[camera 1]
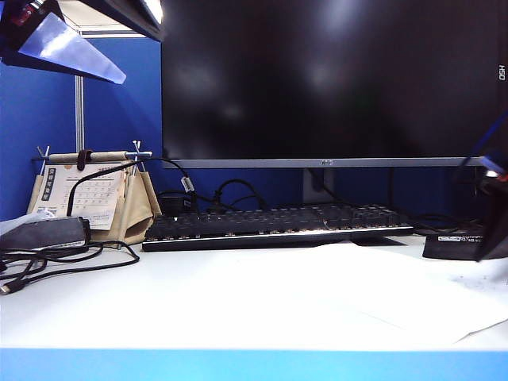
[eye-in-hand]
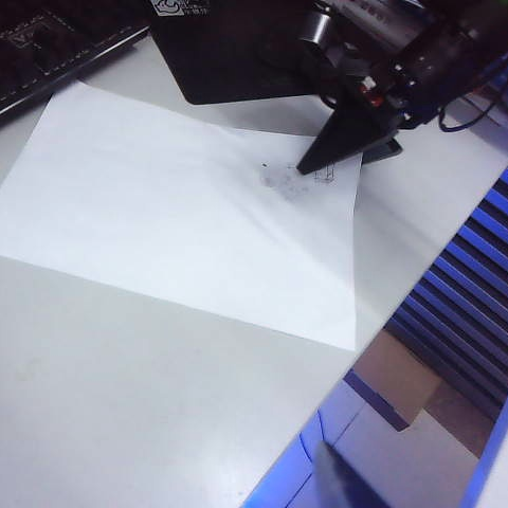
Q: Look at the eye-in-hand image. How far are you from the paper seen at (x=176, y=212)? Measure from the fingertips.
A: The gap from the gripper tips to the paper seen at (x=176, y=212) is around 12.4 in.
